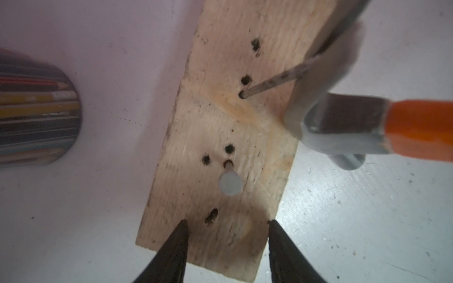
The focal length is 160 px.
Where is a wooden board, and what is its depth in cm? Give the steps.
Position in the image: (214, 120)
Edges: (174, 107), (297, 143)
Span in pixels = sqrt((297 - 174)**2 + (143 - 107)**2) = 128 px
Actual span ~ 7.8 cm
Distance = focal length * actual span / span in pixels = 160 * 7.8 / 128 = 9.8 cm
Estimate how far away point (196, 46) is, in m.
0.094
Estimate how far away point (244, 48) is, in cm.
9.3
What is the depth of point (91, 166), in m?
0.136
